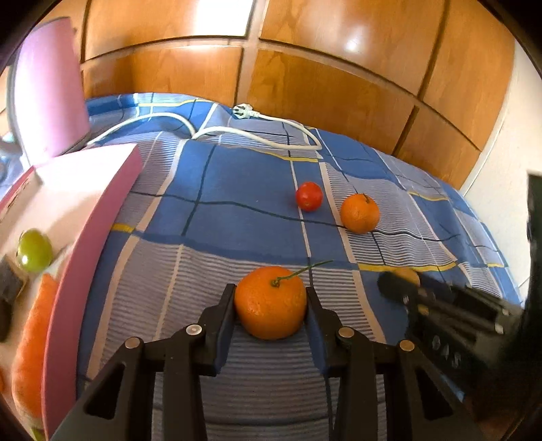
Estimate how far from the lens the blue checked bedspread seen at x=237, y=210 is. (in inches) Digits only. 6.7
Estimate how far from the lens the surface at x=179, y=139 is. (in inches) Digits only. 8.0
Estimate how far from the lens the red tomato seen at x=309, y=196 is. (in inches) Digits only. 7.2
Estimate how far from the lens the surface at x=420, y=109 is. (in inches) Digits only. 12.8
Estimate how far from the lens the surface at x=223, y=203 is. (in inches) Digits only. 6.8
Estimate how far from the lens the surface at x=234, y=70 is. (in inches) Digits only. 11.4
